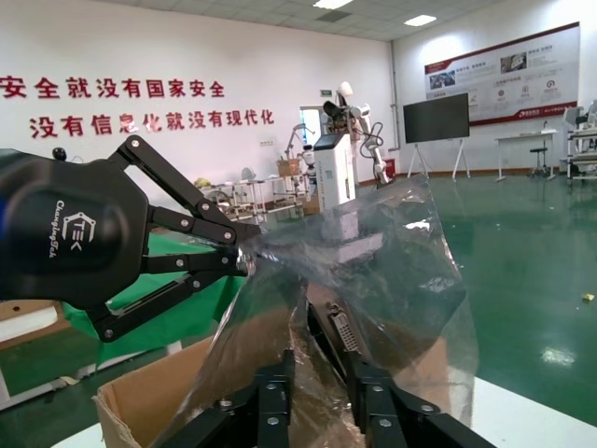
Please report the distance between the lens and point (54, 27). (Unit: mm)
About 4596 millimetres
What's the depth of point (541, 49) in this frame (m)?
About 5.633 metres
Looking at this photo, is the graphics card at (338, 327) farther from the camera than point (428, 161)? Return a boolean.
False
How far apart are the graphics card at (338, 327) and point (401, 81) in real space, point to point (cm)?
About 802.4 centimetres
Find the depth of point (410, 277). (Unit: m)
About 0.184 metres
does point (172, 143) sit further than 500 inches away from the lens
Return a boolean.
False
